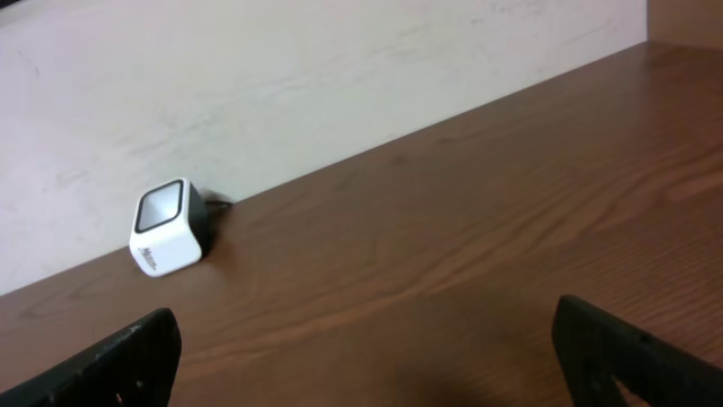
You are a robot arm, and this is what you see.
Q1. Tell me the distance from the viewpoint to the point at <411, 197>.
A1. It's 451 mm away.

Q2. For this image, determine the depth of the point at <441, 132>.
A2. 567 mm.

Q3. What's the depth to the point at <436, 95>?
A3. Around 580 mm.

